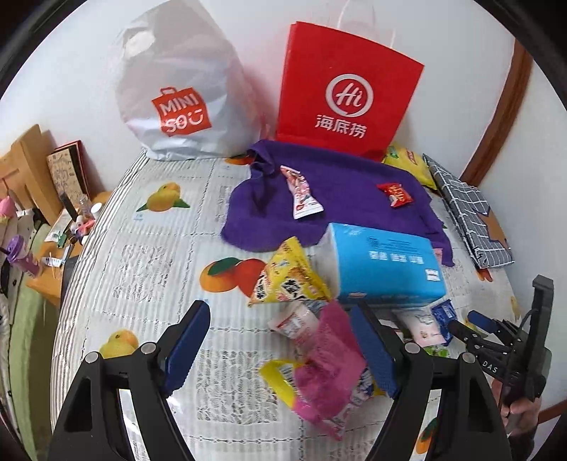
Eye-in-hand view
* **the red paper bag at pixel 347,96 or the fruit-print tablecloth at pixel 149,255 in front:** the fruit-print tablecloth
* **the yellow packet at pixel 287,277 camera range:** 19.1 centimeters
* **d_depth(point 247,226, the pink packet at pixel 330,365):** 10.9 centimeters
* **estimated 3D distance, the fruit-print tablecloth at pixel 149,255 to the red candy at pixel 395,193:** 41.4 centimeters
* **farther target (the purple cloth at pixel 337,199, point 165,322):** the purple cloth at pixel 337,199
* **depth of the white Miniso bag at pixel 177,92:** 24.3 centimeters
